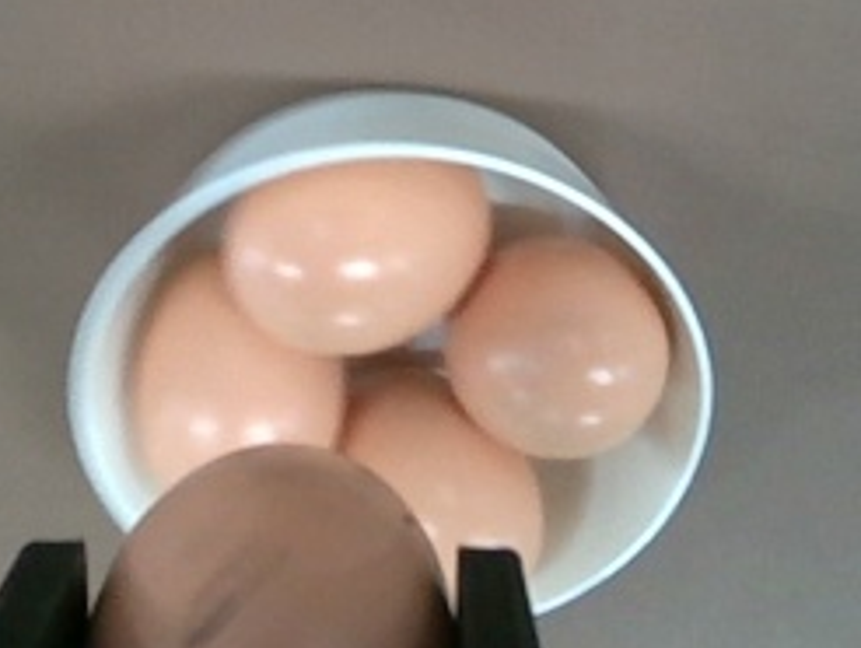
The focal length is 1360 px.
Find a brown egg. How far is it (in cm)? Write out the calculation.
Pixel: (344, 253)
Opposite edges: (225, 255), (481, 255)
Size in pixels = 481 − 225 = 256 px
Real size ≈ 4.6 cm
Depth = focal length × real size ÷ size in pixels = 1360 × 4.6 ÷ 256 = 24.4 cm
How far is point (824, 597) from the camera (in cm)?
32.8
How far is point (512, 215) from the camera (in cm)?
25.7
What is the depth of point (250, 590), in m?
0.137
